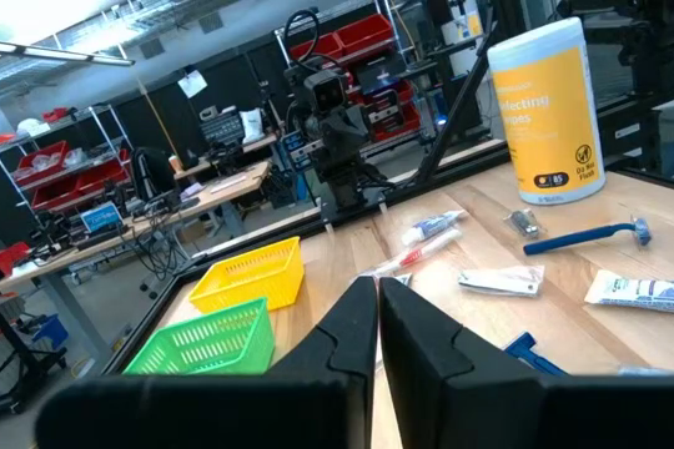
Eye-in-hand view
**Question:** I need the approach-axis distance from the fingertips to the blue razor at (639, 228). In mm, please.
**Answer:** about 265 millimetres

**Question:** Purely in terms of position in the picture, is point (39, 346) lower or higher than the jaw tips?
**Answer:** lower

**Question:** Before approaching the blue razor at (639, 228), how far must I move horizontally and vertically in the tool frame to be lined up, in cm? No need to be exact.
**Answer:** right by 27 centimetres / down by 8 centimetres

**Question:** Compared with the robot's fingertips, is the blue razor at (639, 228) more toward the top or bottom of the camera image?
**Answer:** top

